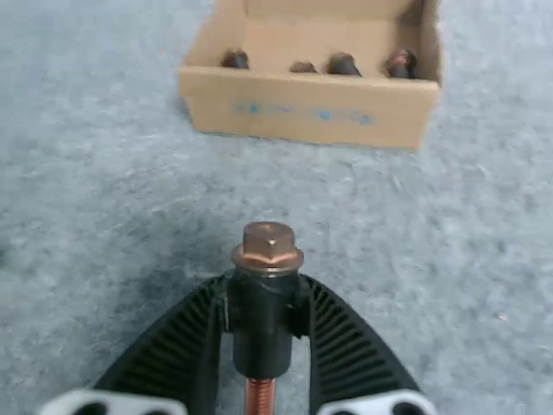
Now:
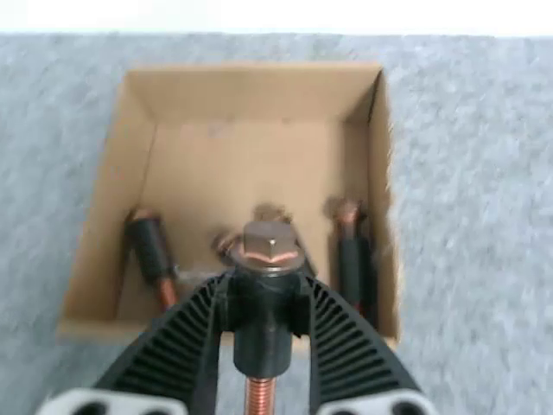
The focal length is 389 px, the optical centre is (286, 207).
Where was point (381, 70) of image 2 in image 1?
out of view
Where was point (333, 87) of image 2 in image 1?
out of view
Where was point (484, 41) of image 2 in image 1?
out of view
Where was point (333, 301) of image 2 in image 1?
on the gripper
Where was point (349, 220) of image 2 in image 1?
[402, 64]
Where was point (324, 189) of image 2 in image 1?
[381, 58]
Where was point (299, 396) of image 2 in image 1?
[352, 174]
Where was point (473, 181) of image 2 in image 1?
[506, 56]
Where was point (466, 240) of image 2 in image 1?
[499, 89]
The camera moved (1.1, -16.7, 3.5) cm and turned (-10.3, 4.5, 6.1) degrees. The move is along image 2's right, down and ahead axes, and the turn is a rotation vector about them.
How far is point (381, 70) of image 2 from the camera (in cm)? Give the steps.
Same point in image 1: out of view, so can't triangulate
Depth by eye ≈ 22.8 cm
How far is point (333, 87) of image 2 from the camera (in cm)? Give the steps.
Same point in image 1: out of view, so can't triangulate
Depth by eye ≈ 24.3 cm
